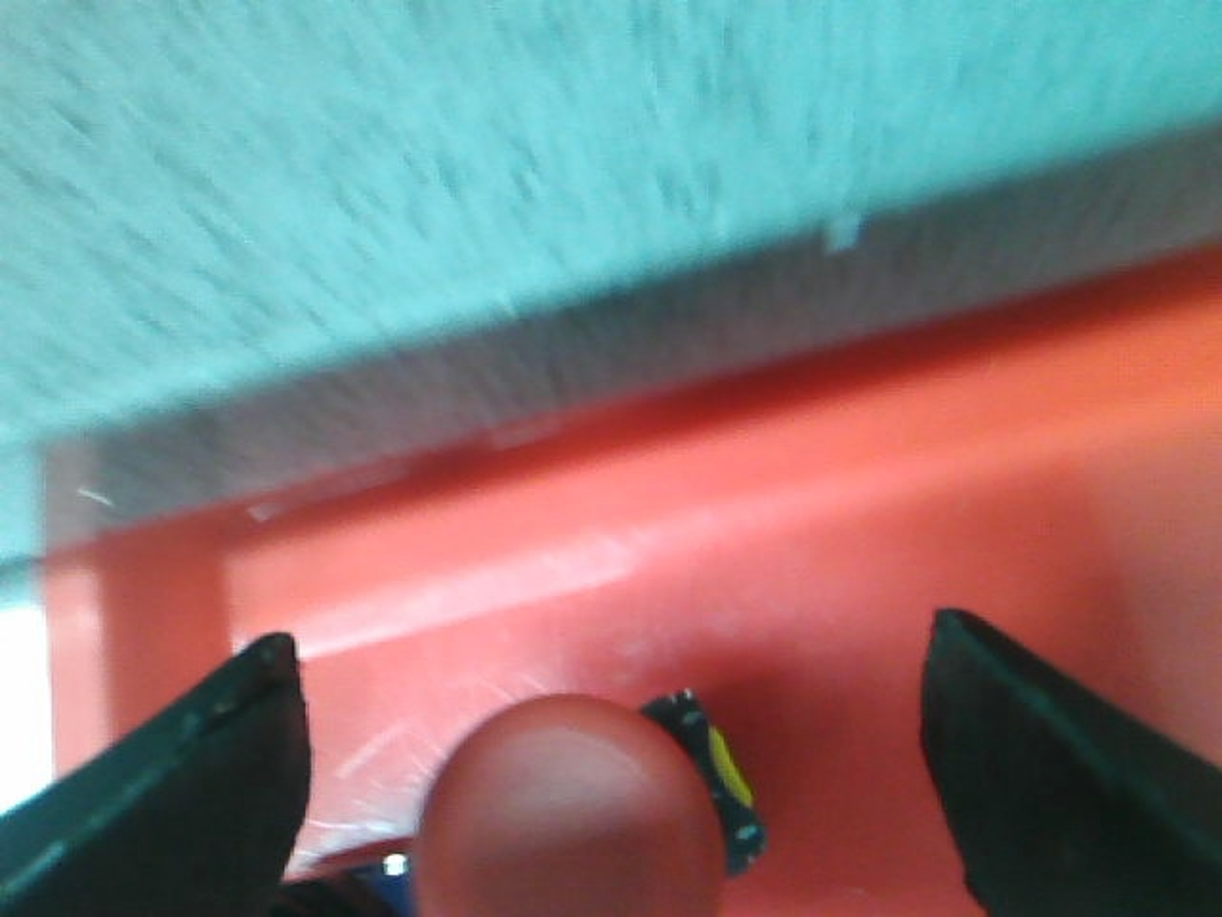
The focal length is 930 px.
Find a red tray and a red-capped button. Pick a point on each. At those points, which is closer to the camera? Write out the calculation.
Red tray: at (862, 535), depth ≈ 17.7 cm
Red-capped button: at (554, 803), depth ≈ 10.3 cm
Depths: 10.3 < 17.7
Closer: red-capped button
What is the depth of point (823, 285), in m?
0.145
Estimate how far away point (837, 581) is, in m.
0.176
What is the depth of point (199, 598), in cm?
19.6
